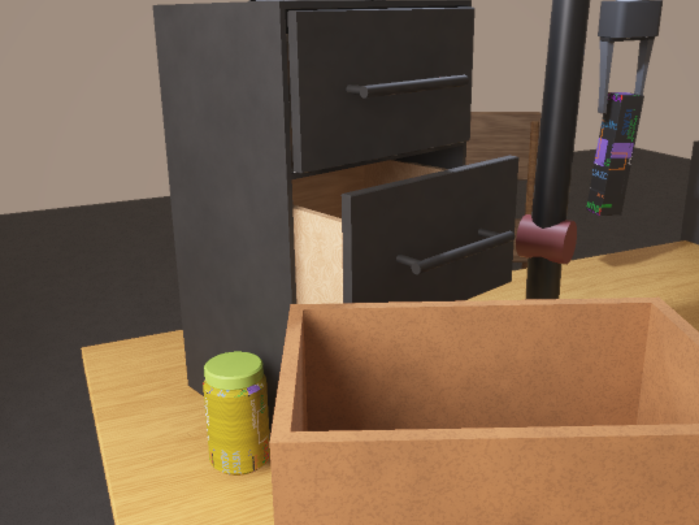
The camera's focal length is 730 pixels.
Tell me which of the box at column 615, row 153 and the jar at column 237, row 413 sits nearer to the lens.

the jar

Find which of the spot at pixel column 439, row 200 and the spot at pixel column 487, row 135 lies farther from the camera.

the spot at pixel column 487, row 135

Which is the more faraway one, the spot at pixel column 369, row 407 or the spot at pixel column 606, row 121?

the spot at pixel column 606, row 121

